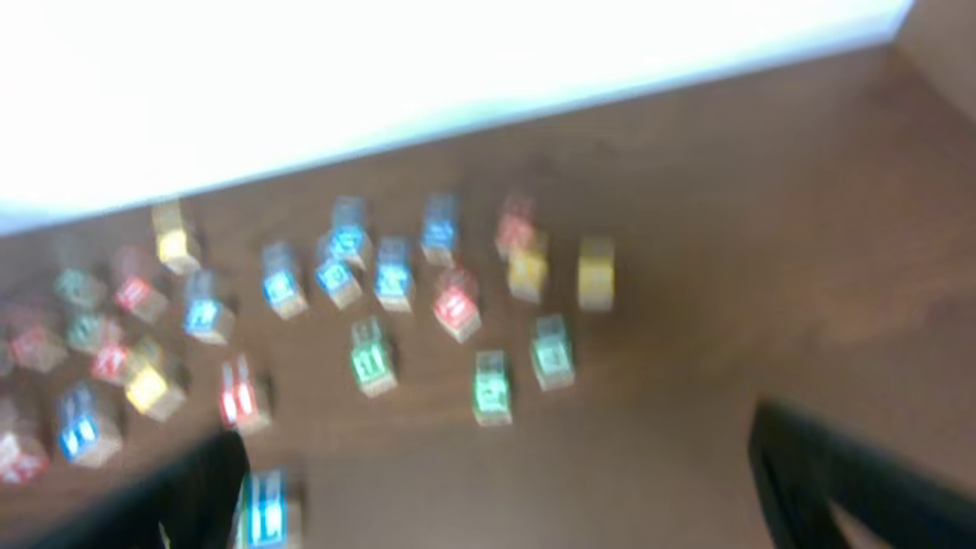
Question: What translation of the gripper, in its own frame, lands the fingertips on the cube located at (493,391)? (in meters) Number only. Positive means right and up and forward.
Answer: (+0.007, -0.188, +0.260)

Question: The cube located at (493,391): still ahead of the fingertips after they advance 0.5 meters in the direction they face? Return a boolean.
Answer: False

